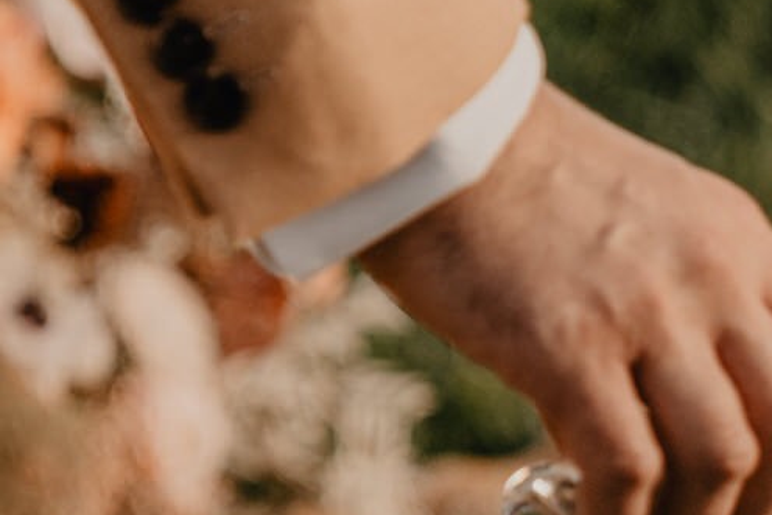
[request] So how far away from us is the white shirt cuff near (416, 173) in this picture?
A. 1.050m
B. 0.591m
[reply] A. 1.050m
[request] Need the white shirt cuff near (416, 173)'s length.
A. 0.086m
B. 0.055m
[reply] A. 0.086m
